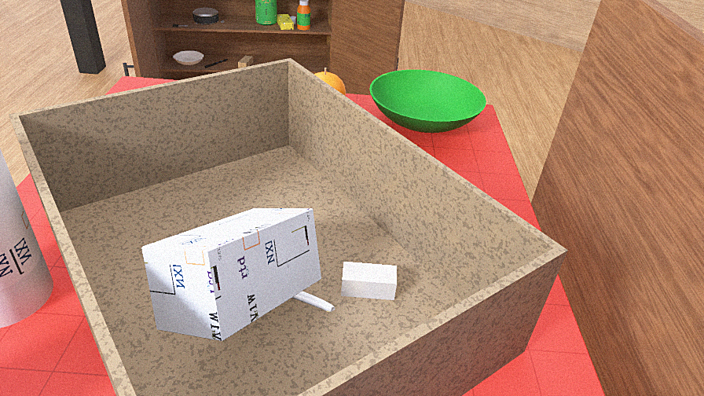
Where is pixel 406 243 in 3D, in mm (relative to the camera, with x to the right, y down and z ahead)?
(56, 47, 535)

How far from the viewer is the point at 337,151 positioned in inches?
23.29

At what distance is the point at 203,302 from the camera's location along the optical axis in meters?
0.36

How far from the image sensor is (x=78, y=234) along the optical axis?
527mm

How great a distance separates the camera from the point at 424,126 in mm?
701

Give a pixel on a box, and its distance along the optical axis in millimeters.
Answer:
[231, 270], 367 millimeters

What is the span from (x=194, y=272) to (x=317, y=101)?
0.29 meters

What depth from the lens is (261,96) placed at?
2.049 ft

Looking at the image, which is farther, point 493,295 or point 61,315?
point 61,315

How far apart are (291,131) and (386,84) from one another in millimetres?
203

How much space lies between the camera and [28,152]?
1.421 feet

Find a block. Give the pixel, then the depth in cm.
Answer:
(368, 280), 47.2 cm

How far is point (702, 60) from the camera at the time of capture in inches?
20.22

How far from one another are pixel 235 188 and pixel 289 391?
0.27 meters

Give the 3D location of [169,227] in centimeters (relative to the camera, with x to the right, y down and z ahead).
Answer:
(-19.2, 3.1, 54.4)

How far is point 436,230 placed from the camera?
0.49 metres

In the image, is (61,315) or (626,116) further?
(626,116)

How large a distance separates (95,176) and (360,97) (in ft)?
1.37

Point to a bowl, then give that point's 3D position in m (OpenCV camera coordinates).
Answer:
(427,100), at (0.118, -0.154, 0.816)
